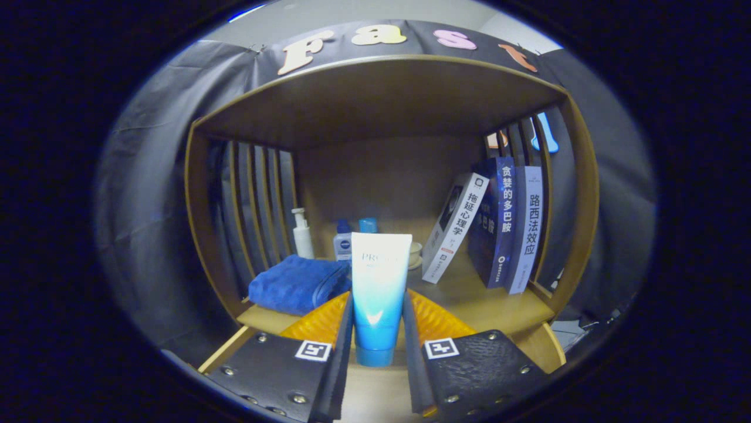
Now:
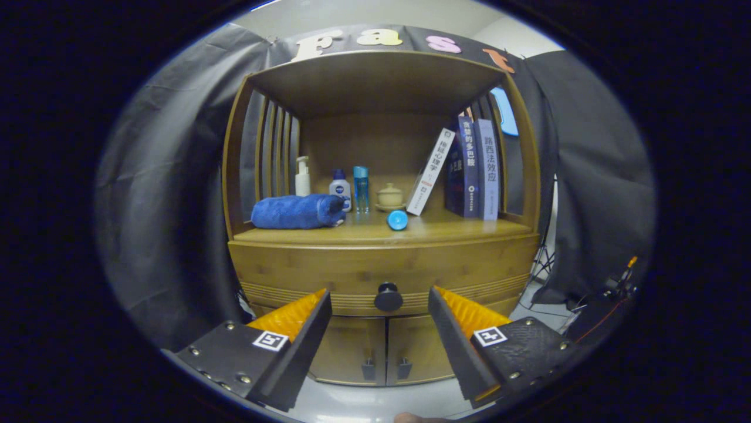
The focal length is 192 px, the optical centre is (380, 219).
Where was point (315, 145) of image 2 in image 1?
[314, 183]
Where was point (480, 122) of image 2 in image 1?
[526, 170]
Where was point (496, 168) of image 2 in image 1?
[537, 237]
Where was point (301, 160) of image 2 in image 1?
[298, 212]
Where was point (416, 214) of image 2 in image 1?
[433, 282]
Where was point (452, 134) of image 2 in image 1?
[485, 181]
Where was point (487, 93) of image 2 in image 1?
[535, 117]
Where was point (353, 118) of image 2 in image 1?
[356, 146]
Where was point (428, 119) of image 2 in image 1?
[450, 143]
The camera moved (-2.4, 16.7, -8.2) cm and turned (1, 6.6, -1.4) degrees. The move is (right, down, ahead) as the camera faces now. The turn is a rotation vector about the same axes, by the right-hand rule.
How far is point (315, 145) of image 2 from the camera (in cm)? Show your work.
Same point in image 1: (314, 183)
Lens distortion: too large to triangulate
Depth by eye ≈ 56.1 cm
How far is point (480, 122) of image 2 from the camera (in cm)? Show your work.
Same point in image 1: (526, 170)
Lens distortion: too large to triangulate
Depth by eye ≈ 32.3 cm
